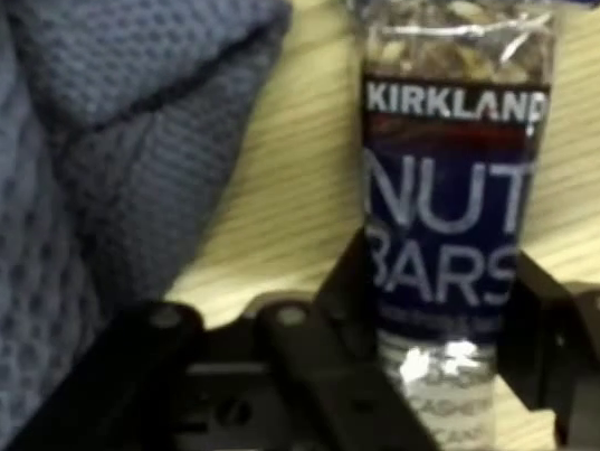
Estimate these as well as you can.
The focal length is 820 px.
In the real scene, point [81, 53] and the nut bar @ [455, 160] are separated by 2.6 in, point to point.
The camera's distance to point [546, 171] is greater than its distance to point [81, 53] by 1.4 in.
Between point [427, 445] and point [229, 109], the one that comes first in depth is point [427, 445].
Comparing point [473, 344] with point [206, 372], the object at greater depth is point [473, 344].
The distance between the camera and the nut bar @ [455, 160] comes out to 5.5 in.
